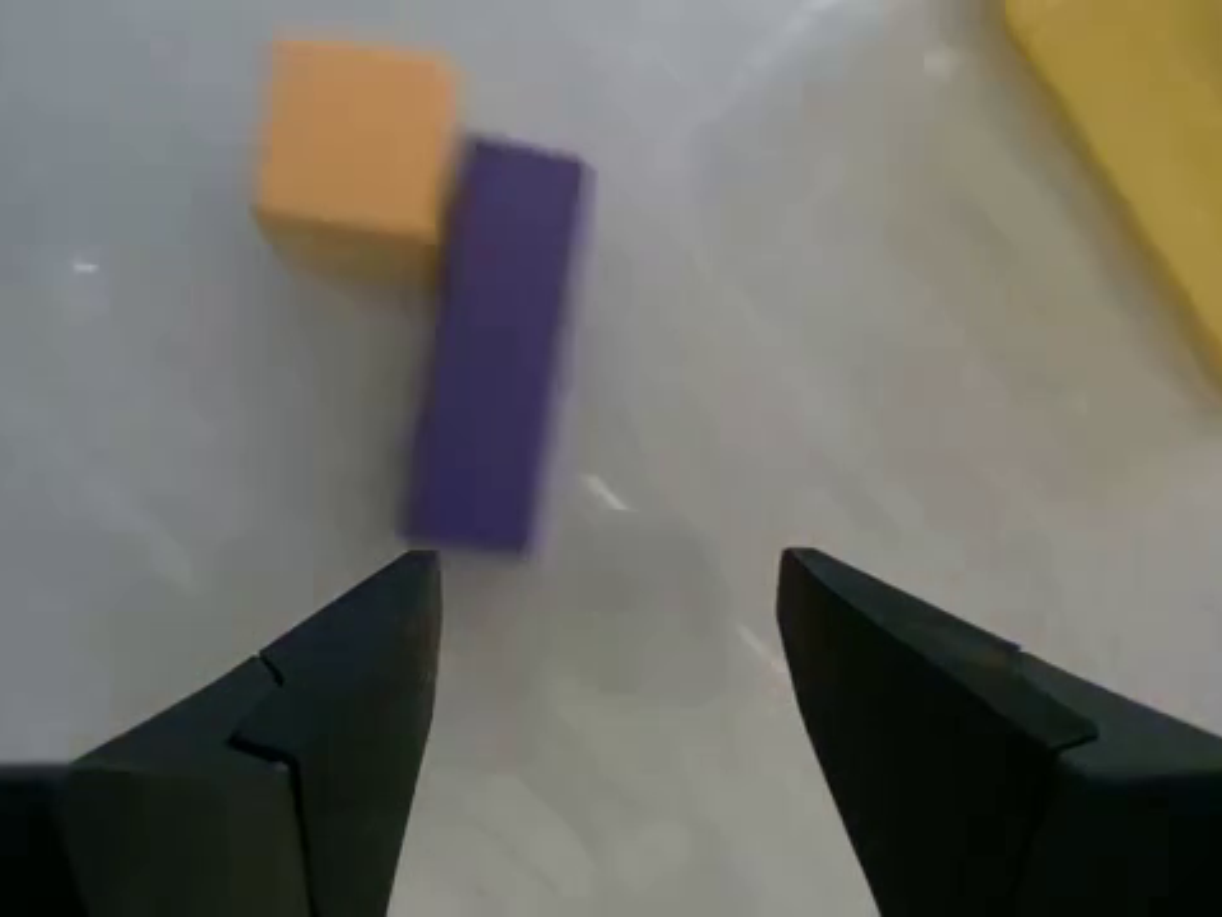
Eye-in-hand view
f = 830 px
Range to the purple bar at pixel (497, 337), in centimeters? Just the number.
14.6

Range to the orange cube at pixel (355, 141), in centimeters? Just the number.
13.4

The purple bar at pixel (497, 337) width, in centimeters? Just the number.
2.3

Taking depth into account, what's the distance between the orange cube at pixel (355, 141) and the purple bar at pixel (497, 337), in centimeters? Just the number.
4.0

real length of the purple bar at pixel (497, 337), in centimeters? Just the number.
7.2

